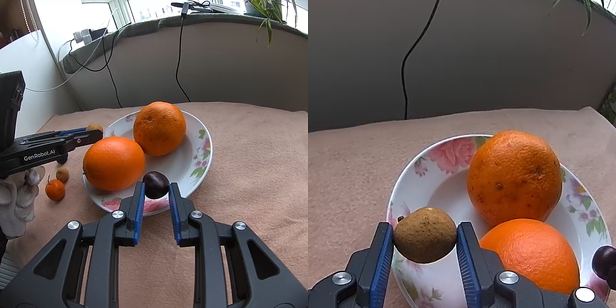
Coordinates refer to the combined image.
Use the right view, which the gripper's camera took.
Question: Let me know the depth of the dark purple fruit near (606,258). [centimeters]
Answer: The camera is 12.7cm from the dark purple fruit near (606,258).

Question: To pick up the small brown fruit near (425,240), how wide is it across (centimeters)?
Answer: Around 2.9cm, I'd say.

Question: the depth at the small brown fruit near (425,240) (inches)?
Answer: Estimated at 4.3in.

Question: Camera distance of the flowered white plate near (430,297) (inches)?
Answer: The camera is 5.1in from the flowered white plate near (430,297).

